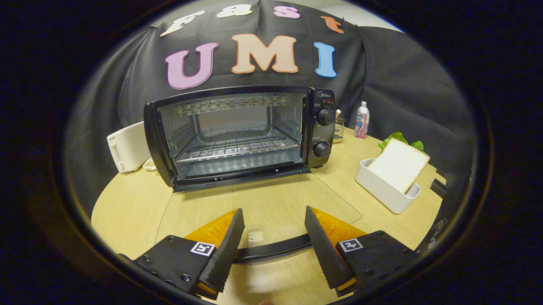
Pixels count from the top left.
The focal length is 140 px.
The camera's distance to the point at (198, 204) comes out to 21 cm.
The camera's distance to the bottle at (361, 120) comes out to 53 cm.
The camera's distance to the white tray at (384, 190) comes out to 18 cm.
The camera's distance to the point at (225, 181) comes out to 23 cm.
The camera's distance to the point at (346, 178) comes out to 28 cm.
